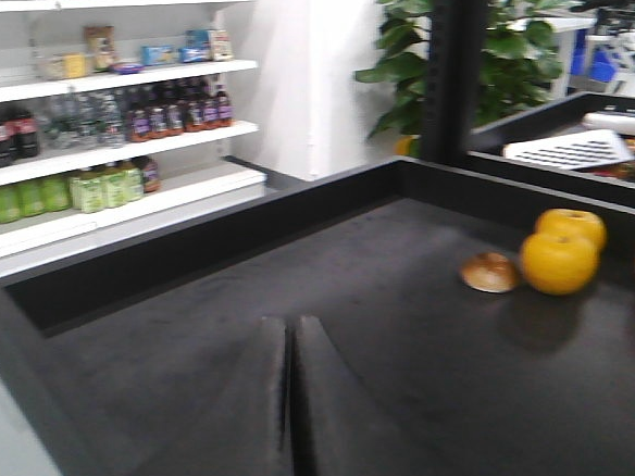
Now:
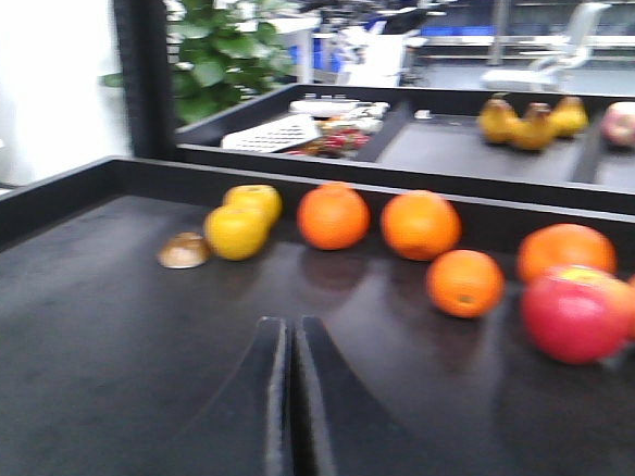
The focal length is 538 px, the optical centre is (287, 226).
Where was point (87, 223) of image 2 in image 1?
[373, 222]
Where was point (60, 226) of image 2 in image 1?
[348, 221]
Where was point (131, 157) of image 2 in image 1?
[418, 160]
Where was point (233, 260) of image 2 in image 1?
[549, 294]
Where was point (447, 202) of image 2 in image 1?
out of view
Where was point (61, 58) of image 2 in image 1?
[323, 51]
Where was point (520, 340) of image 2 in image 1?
out of view
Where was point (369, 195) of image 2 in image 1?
out of view
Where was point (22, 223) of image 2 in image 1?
[317, 213]
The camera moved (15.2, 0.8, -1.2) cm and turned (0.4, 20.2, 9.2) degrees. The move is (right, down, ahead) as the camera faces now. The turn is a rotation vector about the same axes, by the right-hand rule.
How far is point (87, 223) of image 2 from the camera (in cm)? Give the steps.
Match in image 1: (373, 222)
Lens distortion: small
With the camera's turn undone = (373, 222) rotated by (-0.4, -20.2, -9.2) degrees = (181, 227)
Disparity in x = 181 − 87 = 94 px
Pixels from centre = 181 − 287 = -106 px
Depth = (focal length × move right − pixels from centre × move ahead) ÷ disparity = (538 × 15.2 − (-106) × (-1.2)) ÷ 94 = (8177.6 − 127.2) ÷ 94 = 8050.4 ÷ 94 = 85.6 cm
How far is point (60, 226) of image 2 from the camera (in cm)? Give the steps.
Match in image 1: (348, 221)
Lens distortion: small
With the camera's turn undone = (348, 221) rotated by (-0.4, -20.2, -9.2) degrees = (155, 230)
Disparity in x = 155 − 60 = 95 px
Pixels from centre = 155 − 287 = -132 px
Depth = (focal length × move right − pixels from centre × move ahead) ÷ disparity = (538 × 15.2 − (-132) × (-1.2)) ÷ 95 = (8177.6 − 158.4) ÷ 95 = 8019.2 ÷ 95 = 84.4 cm
